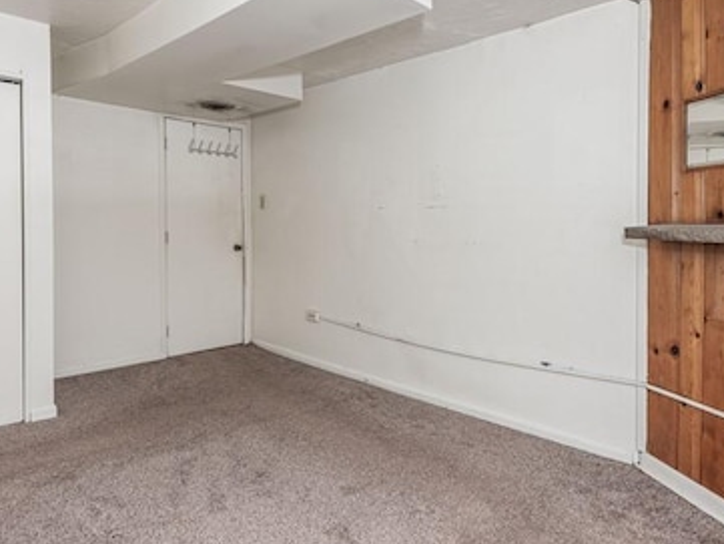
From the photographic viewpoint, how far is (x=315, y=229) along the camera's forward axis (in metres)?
4.05

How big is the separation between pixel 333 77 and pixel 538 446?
2819mm

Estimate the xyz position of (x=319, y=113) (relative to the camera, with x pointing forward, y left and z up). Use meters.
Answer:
(3.90, 0.36, 1.31)

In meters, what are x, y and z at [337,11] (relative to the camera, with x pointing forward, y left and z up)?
(2.01, 0.11, 1.12)

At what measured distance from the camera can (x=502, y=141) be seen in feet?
9.52

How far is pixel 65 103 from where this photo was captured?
11.2ft

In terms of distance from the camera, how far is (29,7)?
2406 millimetres

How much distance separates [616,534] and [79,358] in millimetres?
3559

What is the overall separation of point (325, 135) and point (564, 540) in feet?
9.94

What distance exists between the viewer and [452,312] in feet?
10.6

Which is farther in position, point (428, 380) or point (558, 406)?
point (428, 380)

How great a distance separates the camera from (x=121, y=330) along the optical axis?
3880mm

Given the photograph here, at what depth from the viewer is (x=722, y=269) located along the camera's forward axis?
210 centimetres

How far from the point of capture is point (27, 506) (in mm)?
1949

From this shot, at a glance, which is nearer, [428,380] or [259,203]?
[428,380]

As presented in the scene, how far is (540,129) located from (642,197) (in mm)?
640

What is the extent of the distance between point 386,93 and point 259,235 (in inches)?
73.3

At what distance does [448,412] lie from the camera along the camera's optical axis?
319 cm

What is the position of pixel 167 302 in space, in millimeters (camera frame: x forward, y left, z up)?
(4149, 1711, -248)

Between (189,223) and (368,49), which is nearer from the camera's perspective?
(368,49)

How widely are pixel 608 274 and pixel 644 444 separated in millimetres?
819

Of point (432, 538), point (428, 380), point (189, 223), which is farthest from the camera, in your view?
point (189, 223)

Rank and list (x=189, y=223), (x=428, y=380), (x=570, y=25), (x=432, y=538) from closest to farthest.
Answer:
1. (x=432, y=538)
2. (x=570, y=25)
3. (x=428, y=380)
4. (x=189, y=223)
